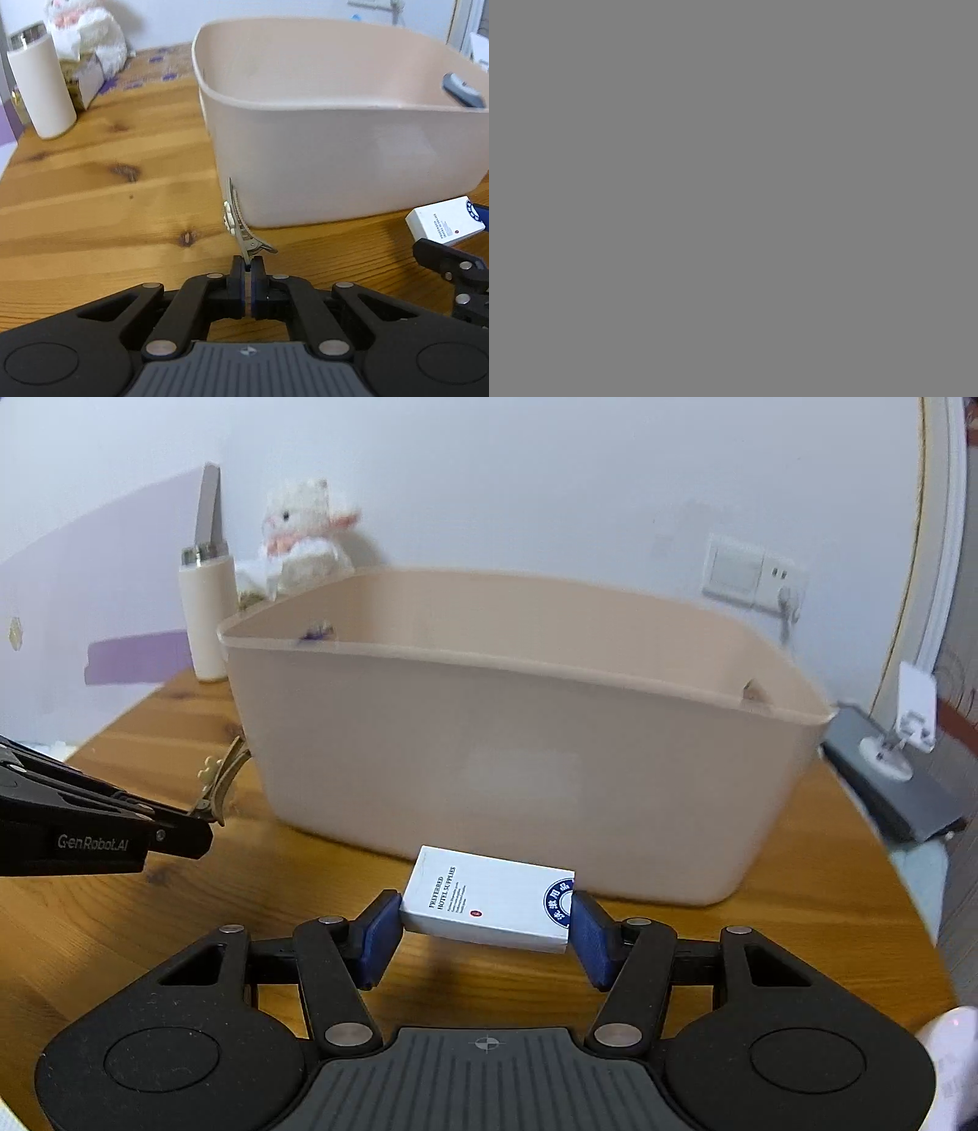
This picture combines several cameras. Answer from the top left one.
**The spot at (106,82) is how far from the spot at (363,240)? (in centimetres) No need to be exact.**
About 47 centimetres.

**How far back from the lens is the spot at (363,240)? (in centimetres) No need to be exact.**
About 22 centimetres.

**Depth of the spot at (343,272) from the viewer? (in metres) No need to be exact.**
About 0.20 metres.

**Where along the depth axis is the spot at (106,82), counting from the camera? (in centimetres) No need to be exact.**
About 44 centimetres.

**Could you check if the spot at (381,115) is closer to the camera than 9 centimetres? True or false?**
False.

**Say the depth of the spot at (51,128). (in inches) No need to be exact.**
About 13 inches.

